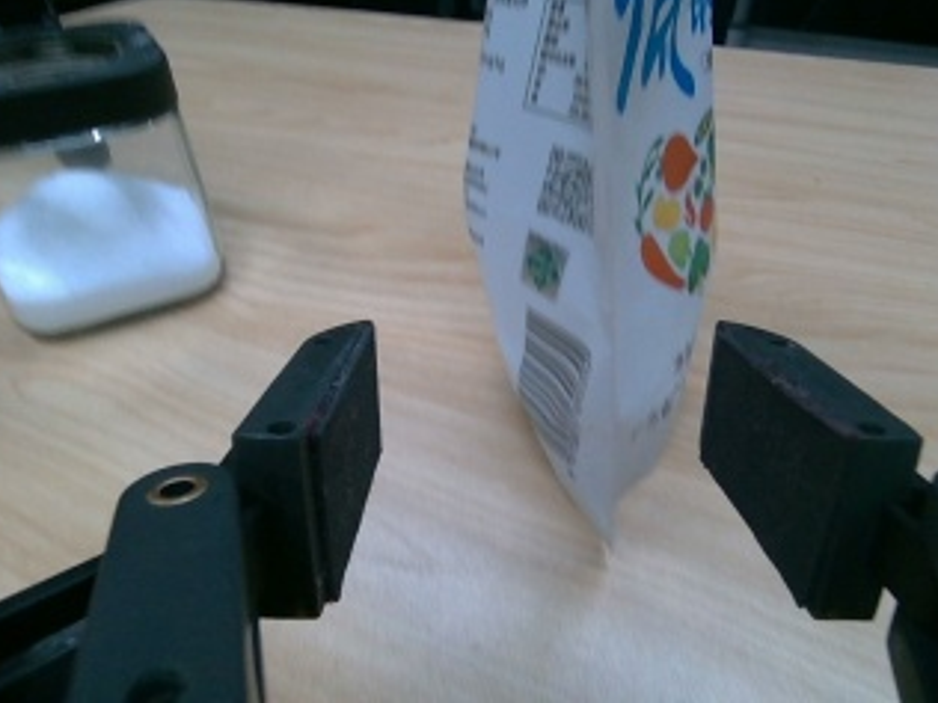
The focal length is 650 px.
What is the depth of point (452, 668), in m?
0.133
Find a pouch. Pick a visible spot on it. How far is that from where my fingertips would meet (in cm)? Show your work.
Where the fingertips would meet: at (539, 384), depth ≈ 11.2 cm
Pouch: at (601, 215), depth ≈ 12.3 cm
Forward = object depth - fingertip depth = 12.3 - 11.2 = 1.1 cm
Right of the fingertips ≈ 1.3 cm
Down from the fingertips ≈ -3.2 cm
Distance = √(forward² + right² + down²) = √(1.1² + 1.3² + (-3.2)²) = 3.6 cm
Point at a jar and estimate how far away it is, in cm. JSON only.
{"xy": [60, 176], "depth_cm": 19.1}
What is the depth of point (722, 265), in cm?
25.0
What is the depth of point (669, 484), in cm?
16.9
